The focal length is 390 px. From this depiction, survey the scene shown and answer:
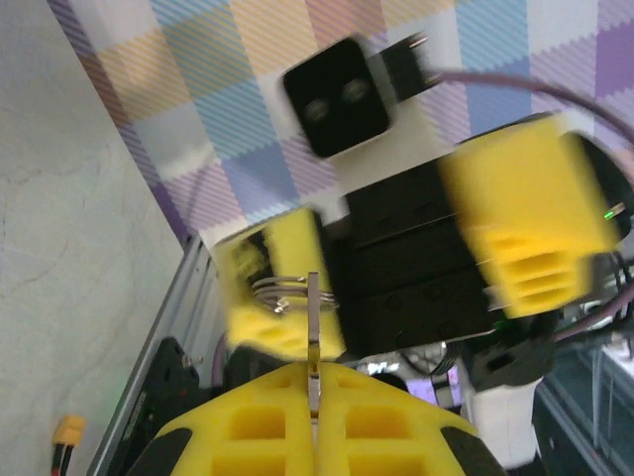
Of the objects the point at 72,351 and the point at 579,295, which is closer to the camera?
the point at 579,295

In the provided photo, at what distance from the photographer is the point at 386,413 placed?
0.230ft

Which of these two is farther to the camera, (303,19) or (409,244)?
(303,19)

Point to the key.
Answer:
[314,342]

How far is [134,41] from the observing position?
0.472 m

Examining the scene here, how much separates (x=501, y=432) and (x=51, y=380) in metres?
0.334

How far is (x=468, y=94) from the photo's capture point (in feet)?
1.731

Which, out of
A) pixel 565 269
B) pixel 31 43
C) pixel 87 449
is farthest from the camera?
pixel 31 43

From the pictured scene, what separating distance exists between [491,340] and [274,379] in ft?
0.656

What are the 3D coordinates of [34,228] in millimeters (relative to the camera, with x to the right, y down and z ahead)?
(-199, -8, 276)

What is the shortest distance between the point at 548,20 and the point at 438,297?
52.3cm

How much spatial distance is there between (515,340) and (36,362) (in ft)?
0.974

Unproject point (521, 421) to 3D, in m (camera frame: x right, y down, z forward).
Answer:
(0.168, 0.146, 0.308)

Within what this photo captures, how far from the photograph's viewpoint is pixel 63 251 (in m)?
0.298

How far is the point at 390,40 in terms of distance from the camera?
491mm

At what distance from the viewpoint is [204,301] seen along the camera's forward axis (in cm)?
53.1

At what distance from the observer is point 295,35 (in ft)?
1.580

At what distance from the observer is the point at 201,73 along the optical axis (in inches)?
19.45
